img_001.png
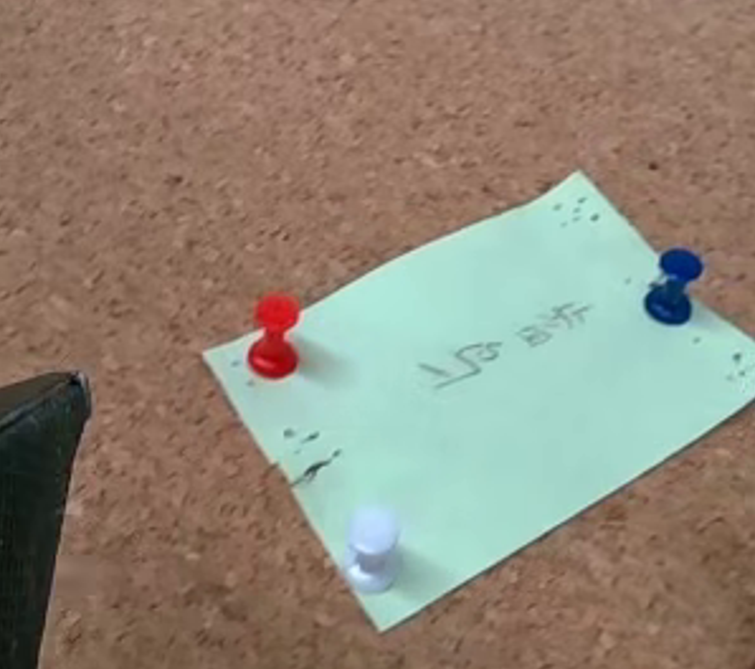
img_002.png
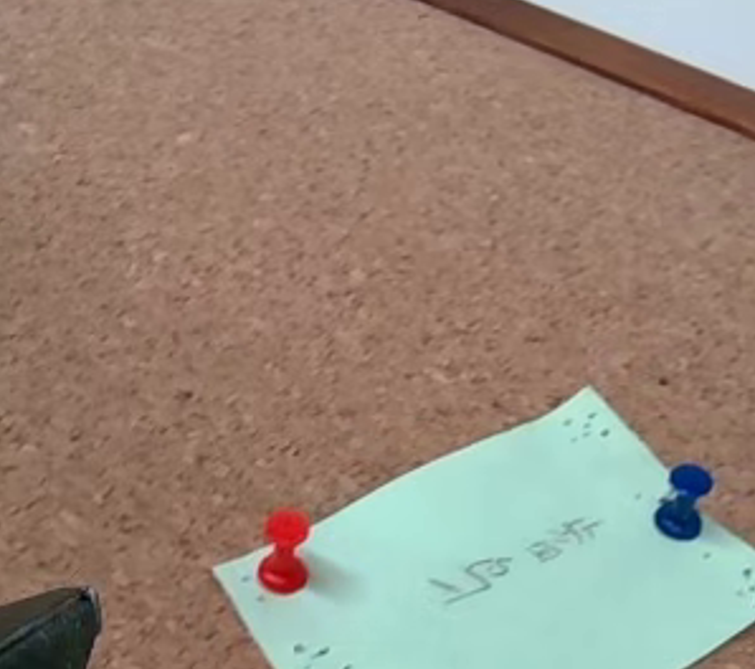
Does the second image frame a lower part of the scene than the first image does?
no
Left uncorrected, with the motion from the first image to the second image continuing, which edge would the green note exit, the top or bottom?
bottom
